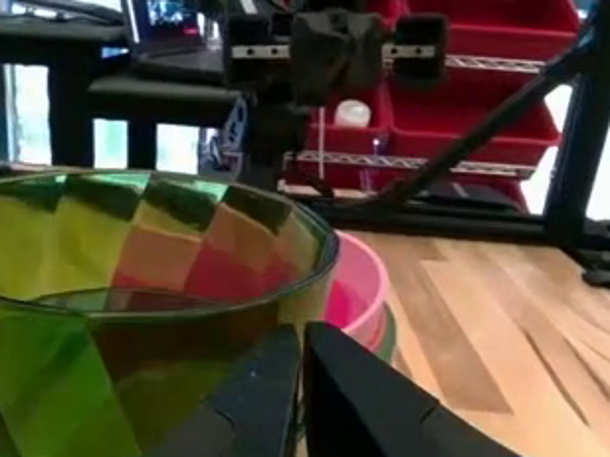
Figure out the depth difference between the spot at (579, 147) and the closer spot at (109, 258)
About 51cm.
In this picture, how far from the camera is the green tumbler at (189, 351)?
About 11cm.
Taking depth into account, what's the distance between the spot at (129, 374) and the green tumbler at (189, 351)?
About 1cm.
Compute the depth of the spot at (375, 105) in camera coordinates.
About 153cm.
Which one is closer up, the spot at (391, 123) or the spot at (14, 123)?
The spot at (391, 123).
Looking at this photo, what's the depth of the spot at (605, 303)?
About 60cm.
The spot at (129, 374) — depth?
About 10cm.
